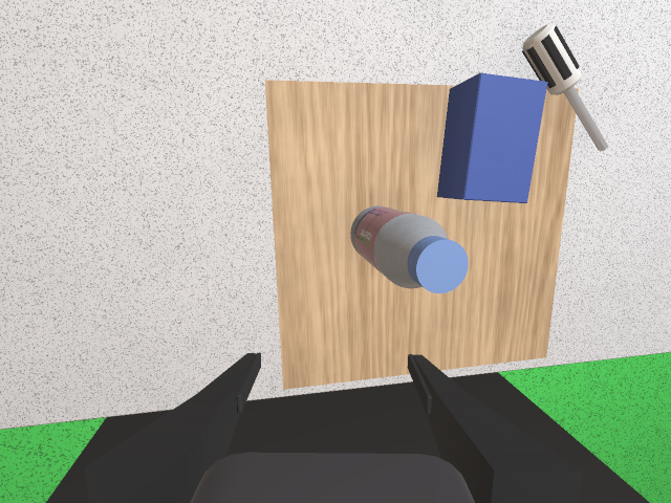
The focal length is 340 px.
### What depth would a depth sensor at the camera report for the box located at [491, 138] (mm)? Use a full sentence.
The range from the camera to the box located at [491, 138] is 251 mm.

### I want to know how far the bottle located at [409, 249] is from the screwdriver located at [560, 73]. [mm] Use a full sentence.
Measured in 3D, the distance from the bottle located at [409, 249] to the screwdriver located at [560, 73] is 217 mm.

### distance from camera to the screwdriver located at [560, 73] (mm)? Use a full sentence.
The depth of the screwdriver located at [560, 73] is 274 mm.

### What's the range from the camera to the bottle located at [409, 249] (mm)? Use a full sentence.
The depth of the bottle located at [409, 249] is 193 mm.

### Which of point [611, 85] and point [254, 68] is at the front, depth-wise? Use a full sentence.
Between point [611, 85] and point [254, 68], the one closer to the camera is point [254, 68].

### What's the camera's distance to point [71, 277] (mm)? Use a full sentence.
In camera coordinates, point [71, 277] has a depth of 264 mm.

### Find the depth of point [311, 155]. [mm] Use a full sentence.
The depth at point [311, 155] is 276 mm.

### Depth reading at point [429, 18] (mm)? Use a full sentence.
From the look of it, point [429, 18] is 271 mm from the camera.

